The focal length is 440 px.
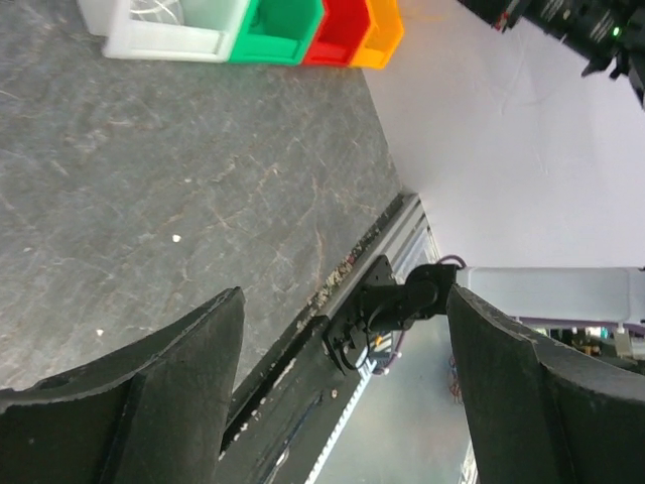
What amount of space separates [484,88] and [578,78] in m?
0.14

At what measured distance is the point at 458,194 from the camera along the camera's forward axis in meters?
0.79

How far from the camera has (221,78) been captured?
0.45 metres

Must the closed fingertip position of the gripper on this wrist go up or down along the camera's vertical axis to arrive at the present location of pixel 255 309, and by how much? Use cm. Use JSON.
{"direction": "down", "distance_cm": 4.9}

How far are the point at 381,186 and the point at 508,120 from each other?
232 mm

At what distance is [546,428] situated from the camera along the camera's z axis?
2.88 inches

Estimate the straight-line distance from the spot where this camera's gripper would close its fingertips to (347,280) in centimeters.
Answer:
45.1

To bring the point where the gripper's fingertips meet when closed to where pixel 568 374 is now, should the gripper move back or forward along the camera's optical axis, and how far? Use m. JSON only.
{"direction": "back", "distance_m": 0.076}

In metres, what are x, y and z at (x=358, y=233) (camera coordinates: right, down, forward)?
(0.053, -0.012, 0.635)

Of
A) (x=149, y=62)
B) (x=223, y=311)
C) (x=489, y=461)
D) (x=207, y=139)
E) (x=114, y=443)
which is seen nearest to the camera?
(x=114, y=443)

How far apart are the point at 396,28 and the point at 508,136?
0.25m

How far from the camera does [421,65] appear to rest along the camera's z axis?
27.81 inches

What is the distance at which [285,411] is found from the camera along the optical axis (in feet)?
1.51

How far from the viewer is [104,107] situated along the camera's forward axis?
13.58 inches

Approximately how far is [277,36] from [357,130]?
8.15 inches

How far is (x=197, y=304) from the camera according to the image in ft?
1.29

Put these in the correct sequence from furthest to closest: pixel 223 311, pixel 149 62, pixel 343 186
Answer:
pixel 343 186 → pixel 149 62 → pixel 223 311

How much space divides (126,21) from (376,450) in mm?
569

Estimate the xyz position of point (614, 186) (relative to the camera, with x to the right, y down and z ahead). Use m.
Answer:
(0.466, -0.089, 0.659)

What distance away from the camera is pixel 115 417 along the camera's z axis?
0.229 ft

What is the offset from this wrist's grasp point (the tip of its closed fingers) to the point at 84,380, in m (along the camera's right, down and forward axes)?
(-0.049, 0.004, -0.072)

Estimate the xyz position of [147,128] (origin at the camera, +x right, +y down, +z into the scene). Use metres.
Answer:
(-0.146, -0.095, 0.373)

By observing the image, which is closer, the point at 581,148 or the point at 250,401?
the point at 250,401

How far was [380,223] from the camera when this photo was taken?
69.7 cm

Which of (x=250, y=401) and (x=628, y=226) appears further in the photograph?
(x=628, y=226)

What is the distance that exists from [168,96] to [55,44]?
92mm
